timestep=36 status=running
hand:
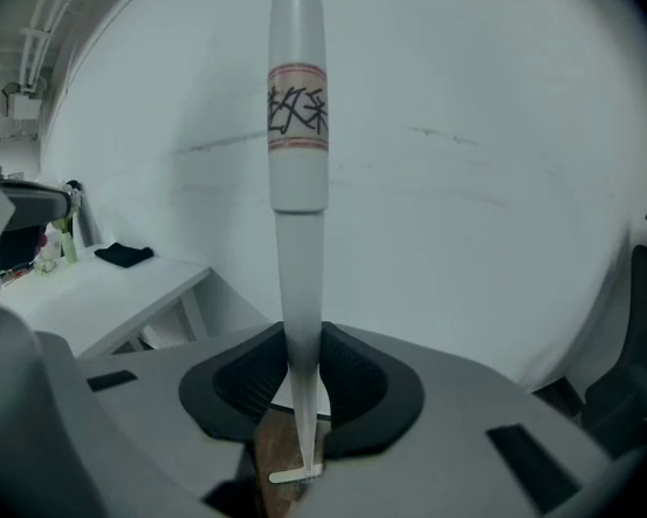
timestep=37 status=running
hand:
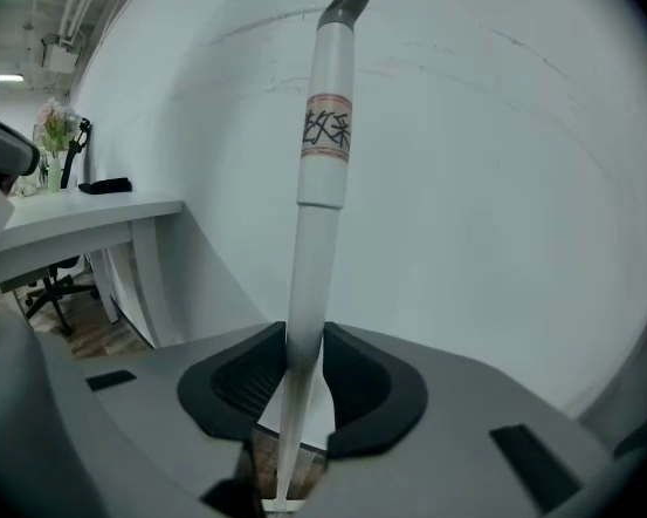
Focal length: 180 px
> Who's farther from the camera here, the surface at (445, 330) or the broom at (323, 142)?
the surface at (445, 330)
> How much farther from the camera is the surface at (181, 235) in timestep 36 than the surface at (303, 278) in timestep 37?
12.7 inches
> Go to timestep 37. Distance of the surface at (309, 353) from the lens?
3.9 inches
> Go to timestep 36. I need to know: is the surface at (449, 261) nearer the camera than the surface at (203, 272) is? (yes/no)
yes
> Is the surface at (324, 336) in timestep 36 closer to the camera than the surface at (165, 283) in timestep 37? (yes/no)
yes
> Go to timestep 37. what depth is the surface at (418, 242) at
7.3 inches
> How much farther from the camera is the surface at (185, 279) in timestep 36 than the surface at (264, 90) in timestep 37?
7.7 inches
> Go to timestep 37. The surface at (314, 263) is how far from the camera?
3.3 inches
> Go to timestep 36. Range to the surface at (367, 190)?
11.8 inches
